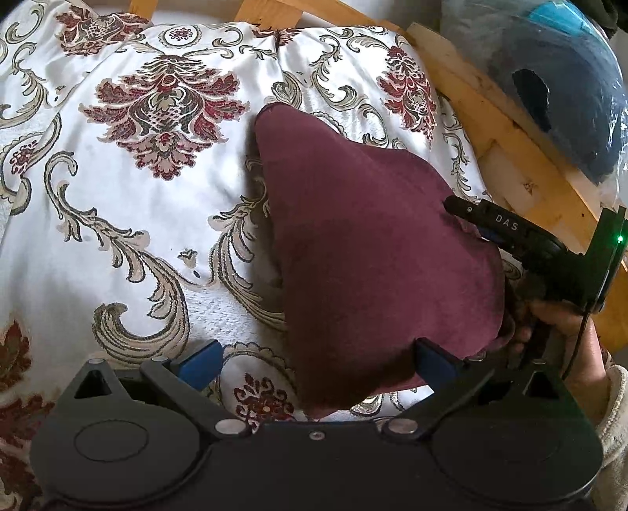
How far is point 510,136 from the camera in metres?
0.412

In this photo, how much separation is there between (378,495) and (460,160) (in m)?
0.533

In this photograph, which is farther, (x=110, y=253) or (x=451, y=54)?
(x=451, y=54)

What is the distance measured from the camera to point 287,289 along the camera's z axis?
178mm

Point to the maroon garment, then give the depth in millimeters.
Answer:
(376, 251), 173 millimeters

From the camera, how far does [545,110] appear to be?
30.2 centimetres

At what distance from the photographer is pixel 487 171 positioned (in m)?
0.484

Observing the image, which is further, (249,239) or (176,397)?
(249,239)

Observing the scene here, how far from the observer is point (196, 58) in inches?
10.71

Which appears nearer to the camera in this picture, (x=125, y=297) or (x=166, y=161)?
(x=125, y=297)

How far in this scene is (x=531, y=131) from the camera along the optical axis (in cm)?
38.1

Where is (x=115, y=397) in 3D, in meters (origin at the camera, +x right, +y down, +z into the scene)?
(-0.057, 0.035, 0.063)

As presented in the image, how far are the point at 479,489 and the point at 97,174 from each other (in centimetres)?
26.9

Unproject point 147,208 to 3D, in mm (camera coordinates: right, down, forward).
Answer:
(-129, -49, 193)

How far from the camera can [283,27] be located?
0.413m

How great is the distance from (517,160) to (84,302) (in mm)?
620

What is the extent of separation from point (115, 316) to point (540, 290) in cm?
31.4

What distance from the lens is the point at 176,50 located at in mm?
273

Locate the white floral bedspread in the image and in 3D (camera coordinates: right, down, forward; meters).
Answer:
(130,219), at (-0.137, -0.038, 0.181)
